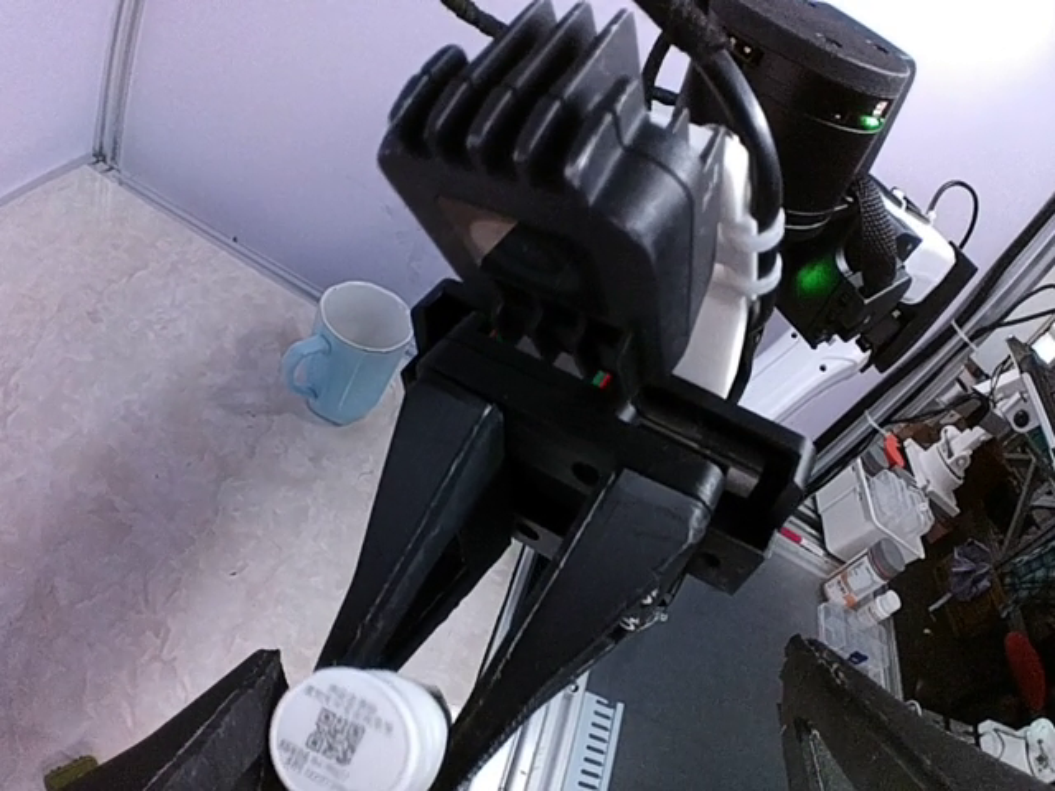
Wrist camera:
If y coordinates were measured upward from the bottom edge of the photo, which of the blue mug or the white bottle at pixel (884, 605) would have the larger y?
Answer:
the blue mug
Rejecting the object shown lower in the frame, which of the blue mug or the white bottle at pixel (884, 605) would be chosen?
Answer:
the blue mug
Would rotating the camera to the left push the white bottle at pixel (884, 605) further from the centre of view?
Answer:
yes
If a vertical line swept across the image from left to right, which would it hit last: the white bottle at pixel (884, 605) or the blue mug?
Answer:
the white bottle
From the camera's own point of view, is the blue mug toward its right or left?
Answer:
left
